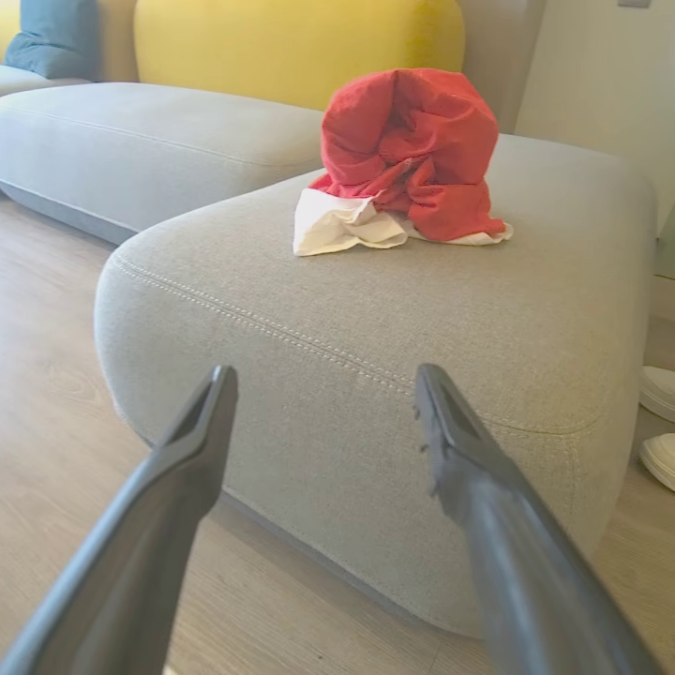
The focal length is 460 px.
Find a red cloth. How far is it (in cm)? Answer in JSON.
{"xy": [411, 134], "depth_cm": 45.4}
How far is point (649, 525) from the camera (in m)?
0.67
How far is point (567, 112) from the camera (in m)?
1.44
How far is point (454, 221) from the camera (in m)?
0.48
